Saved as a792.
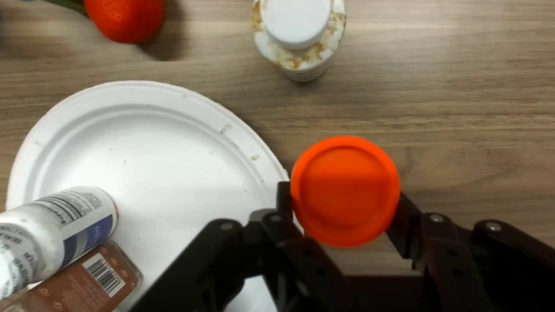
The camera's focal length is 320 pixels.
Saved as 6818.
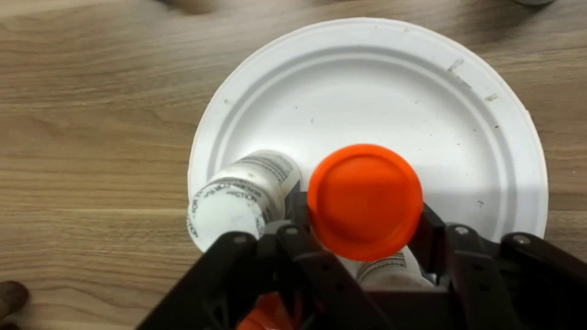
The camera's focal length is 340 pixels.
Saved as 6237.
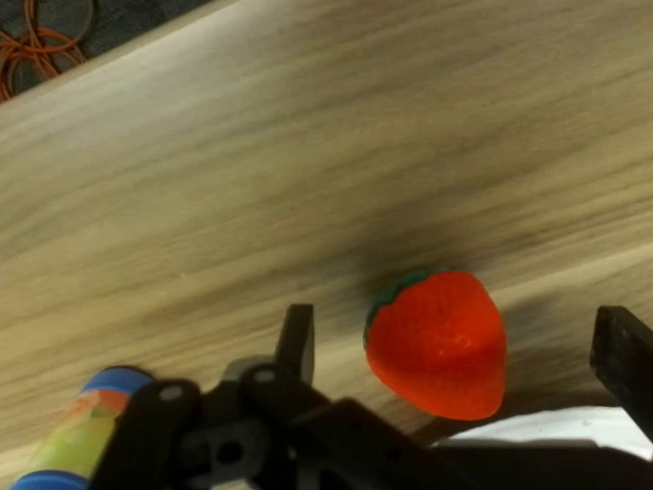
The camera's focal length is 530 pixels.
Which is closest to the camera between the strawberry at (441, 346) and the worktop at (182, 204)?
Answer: strawberry
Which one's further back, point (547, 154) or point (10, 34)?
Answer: point (10, 34)
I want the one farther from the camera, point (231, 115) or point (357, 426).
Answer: point (231, 115)
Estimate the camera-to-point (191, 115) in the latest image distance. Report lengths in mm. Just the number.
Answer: 168
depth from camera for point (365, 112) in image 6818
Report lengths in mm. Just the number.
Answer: 215
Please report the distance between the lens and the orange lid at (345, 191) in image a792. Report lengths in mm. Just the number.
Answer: 150
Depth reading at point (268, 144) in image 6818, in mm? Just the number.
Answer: 233
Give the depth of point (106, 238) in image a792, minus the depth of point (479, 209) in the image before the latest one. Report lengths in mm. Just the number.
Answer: 34
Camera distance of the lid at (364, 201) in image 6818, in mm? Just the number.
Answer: 147
